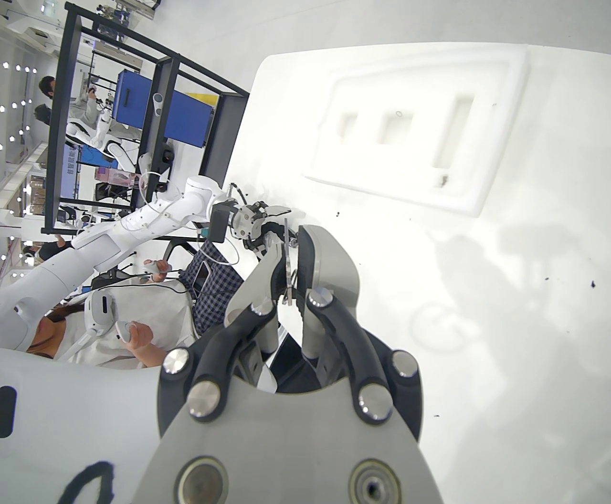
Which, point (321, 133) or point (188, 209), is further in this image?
point (188, 209)

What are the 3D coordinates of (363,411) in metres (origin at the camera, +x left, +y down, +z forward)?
(-0.016, 0.041, 0.053)

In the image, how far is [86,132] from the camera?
2.21 meters

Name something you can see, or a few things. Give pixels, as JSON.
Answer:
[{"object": "flat metal key", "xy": [287, 268]}]

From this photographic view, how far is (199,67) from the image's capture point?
0.86 metres

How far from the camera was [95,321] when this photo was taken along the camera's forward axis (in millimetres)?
694

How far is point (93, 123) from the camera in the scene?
2.29 m

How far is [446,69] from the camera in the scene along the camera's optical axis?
29.6 cm

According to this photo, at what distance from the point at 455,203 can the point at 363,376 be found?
0.29 m

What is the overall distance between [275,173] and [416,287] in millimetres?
416

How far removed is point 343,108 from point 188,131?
199.1 centimetres

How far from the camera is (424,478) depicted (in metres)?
0.04

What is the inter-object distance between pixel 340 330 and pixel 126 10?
6.62 meters

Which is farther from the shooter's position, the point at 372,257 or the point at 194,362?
the point at 372,257

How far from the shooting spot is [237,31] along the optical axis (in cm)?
196.4

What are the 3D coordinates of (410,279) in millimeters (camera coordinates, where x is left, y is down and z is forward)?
(-174, 58, 349)

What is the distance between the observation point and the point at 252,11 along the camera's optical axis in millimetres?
1808

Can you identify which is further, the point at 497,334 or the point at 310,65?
the point at 310,65
